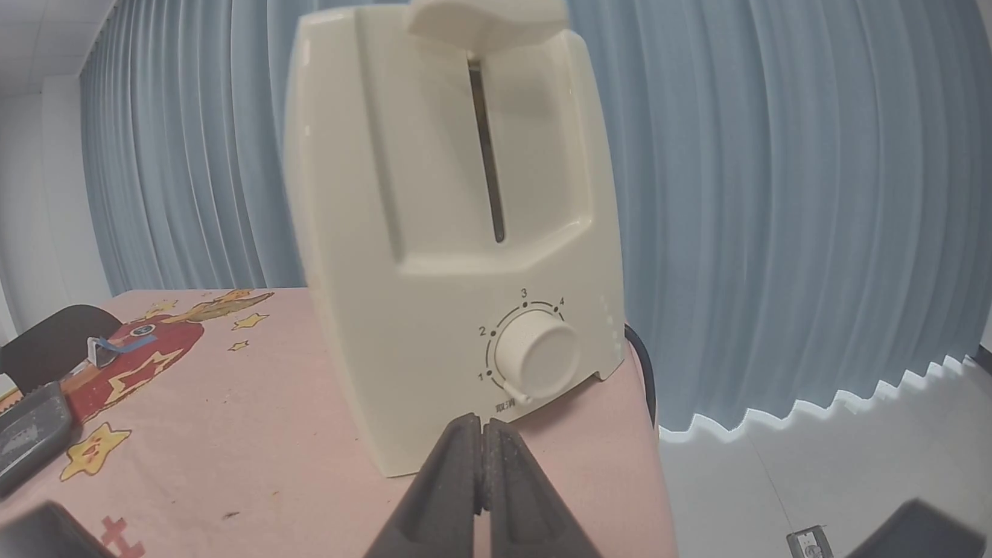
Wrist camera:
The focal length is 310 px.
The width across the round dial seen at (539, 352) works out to 0.030 metres.
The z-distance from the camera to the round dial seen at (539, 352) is 0.098 metres.
